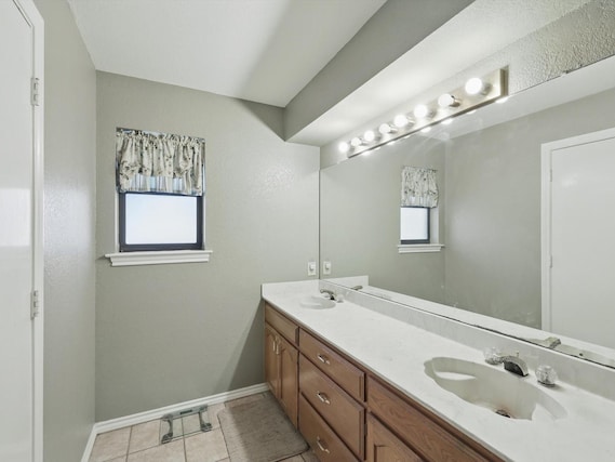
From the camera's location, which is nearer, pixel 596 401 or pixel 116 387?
pixel 596 401

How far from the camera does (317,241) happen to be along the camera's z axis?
9.31 feet

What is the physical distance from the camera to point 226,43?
72.4 inches

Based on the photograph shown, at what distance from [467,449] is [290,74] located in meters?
2.26

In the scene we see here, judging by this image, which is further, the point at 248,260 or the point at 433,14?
the point at 248,260

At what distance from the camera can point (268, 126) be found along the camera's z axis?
2675 mm

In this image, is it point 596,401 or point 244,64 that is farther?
point 244,64

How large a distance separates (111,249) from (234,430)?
60.7 inches

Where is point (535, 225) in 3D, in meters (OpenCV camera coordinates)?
(0.97, -0.02, 1.23)

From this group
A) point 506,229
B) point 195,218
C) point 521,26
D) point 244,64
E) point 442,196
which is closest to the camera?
point 521,26

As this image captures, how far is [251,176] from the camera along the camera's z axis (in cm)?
260

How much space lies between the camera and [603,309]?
1035 mm

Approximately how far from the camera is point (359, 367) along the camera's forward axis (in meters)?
1.33

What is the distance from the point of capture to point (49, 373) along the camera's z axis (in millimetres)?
1297

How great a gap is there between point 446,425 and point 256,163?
2.25 metres

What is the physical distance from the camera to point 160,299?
2338 millimetres

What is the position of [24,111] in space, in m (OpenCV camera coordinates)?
(-0.98, -0.41, 1.08)

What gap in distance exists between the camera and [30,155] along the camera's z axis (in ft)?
3.71

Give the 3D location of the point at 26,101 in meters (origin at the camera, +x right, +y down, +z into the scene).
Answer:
(-0.99, -0.46, 1.10)

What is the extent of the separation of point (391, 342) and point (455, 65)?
1389 mm

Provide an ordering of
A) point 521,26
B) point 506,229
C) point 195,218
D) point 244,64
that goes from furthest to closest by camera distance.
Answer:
1. point 195,218
2. point 244,64
3. point 506,229
4. point 521,26

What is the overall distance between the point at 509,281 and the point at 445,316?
15.5 inches

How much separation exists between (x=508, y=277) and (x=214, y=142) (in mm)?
2238
